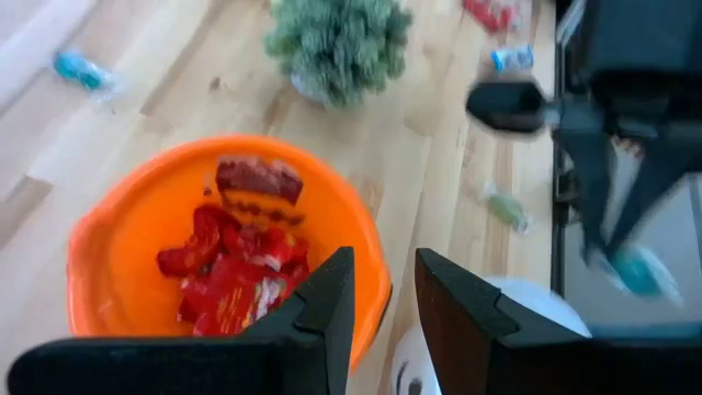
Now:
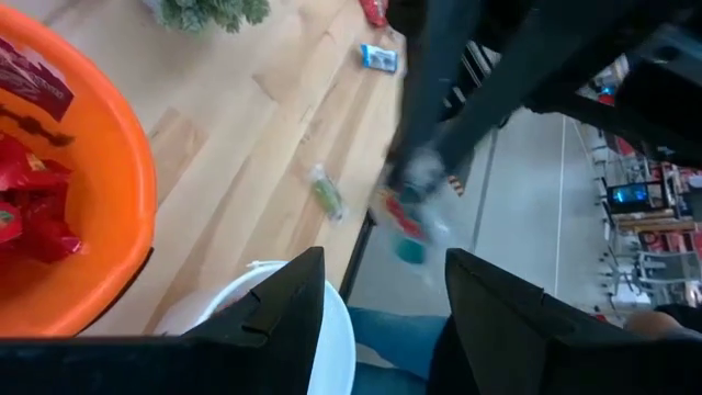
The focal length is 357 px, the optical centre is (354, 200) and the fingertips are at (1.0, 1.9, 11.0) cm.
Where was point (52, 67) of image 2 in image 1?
[289, 167]
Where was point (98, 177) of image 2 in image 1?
[329, 240]
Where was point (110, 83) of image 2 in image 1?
[326, 165]
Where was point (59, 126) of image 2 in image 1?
[295, 209]
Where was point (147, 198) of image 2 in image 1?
[376, 249]
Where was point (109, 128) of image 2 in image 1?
[331, 200]
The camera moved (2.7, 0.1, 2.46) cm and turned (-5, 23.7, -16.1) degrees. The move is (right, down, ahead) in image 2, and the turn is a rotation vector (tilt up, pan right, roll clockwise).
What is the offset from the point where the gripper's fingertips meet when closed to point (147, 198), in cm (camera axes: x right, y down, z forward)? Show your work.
Same point in image 1: (376, 249)
Lens distortion: small
Without the rotation = (376, 249) rotated by (5, -23.7, 16.1) degrees = (214, 202)
Shift in x = 214 - 147 = 67 px
Pixels from centre = 214 - 354 = -140 px
Depth = (focal length * move right - pixels from centre * move ahead) / shift = (357 * 2.7 - (-140) * 2.46) / 67 = (963.9 - (-344.4)) / 67 = 1308.3 / 67 = 19.5 cm
Right of the camera ~ -11.4 cm
Down from the camera ~ -0.2 cm
From the fingertips = (right, down, depth) - fingertips = (-11.4, -0.2, 19.5) - (1.0, 1.9, 11.0) = (-12.4, -2.1, 8.5) cm
Between the fingers? no
